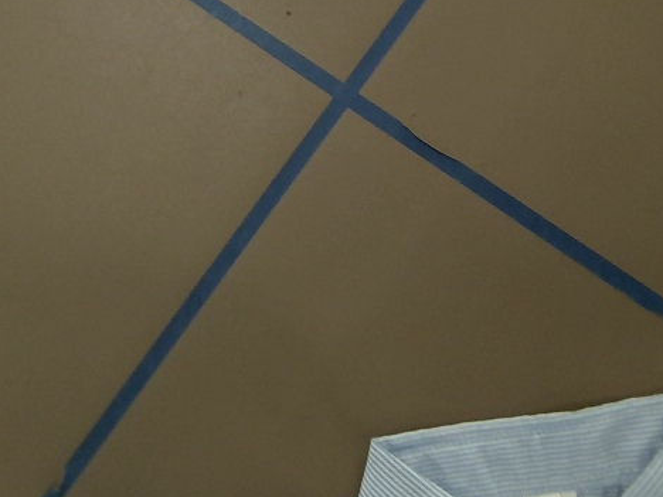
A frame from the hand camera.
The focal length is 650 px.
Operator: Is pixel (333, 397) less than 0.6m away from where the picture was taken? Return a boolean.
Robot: True
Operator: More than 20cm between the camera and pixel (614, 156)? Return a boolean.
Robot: True
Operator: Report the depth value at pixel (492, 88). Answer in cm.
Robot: About 35.4cm.
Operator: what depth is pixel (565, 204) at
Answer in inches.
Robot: About 13.5in.
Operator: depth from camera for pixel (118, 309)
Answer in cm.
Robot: About 36.4cm.
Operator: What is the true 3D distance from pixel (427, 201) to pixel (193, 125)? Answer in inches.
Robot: About 5.5in.
